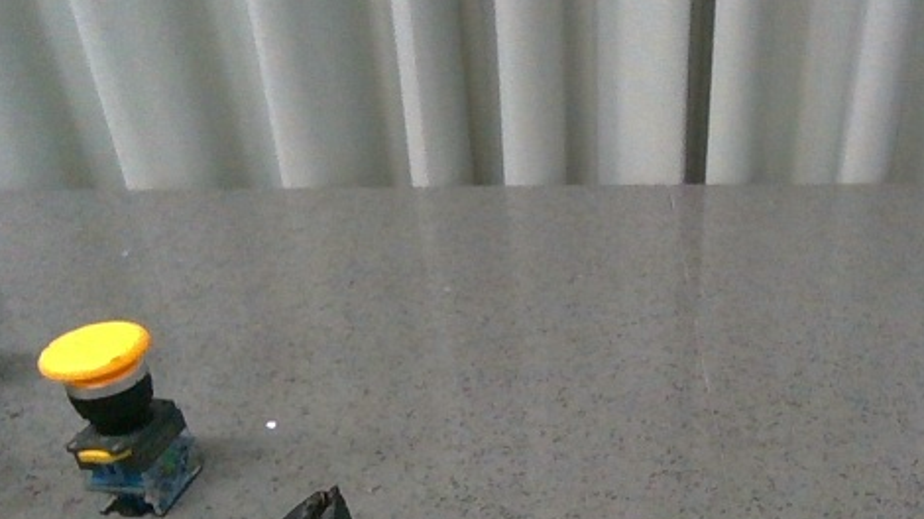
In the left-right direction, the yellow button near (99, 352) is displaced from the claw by 7.7 in left.
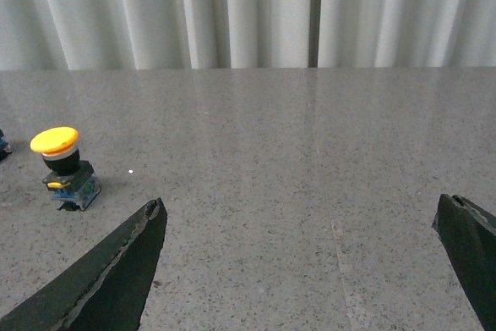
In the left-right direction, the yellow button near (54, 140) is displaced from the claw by 7.7 in left.
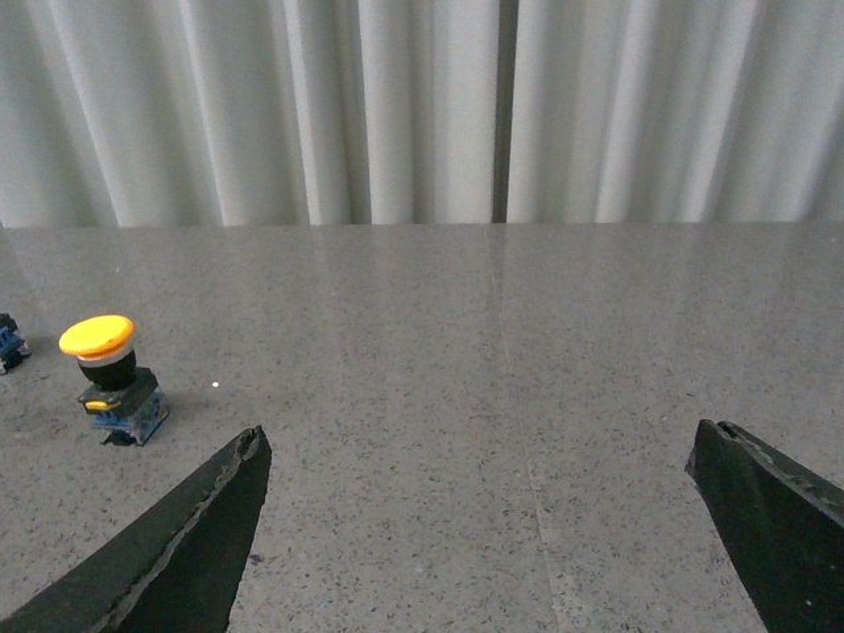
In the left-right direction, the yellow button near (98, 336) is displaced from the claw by 7.7 in left.
